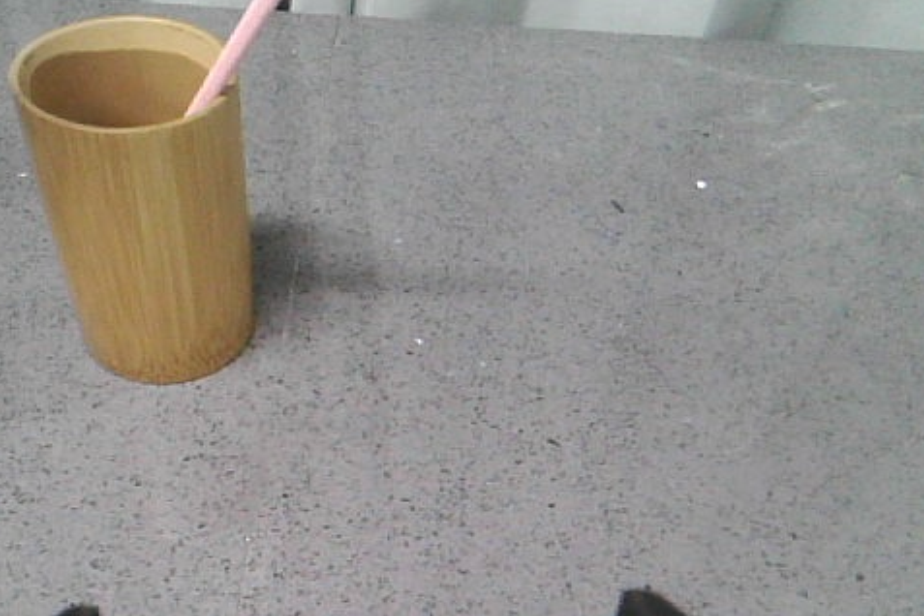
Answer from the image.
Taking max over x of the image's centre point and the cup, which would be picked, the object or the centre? The centre.
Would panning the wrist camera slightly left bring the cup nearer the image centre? Yes.
